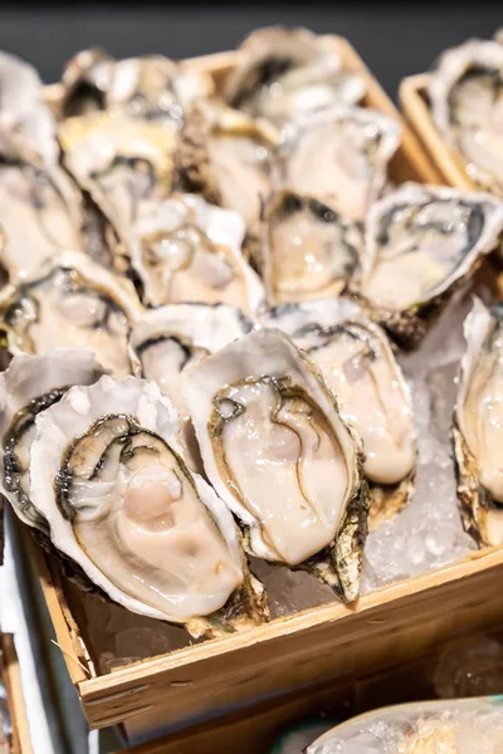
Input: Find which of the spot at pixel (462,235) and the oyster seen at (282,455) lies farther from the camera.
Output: The spot at pixel (462,235)
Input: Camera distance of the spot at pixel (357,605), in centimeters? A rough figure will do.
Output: 46 centimetres
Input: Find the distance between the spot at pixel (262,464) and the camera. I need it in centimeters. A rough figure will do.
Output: 50 centimetres
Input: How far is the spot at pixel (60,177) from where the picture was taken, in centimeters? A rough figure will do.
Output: 63 centimetres
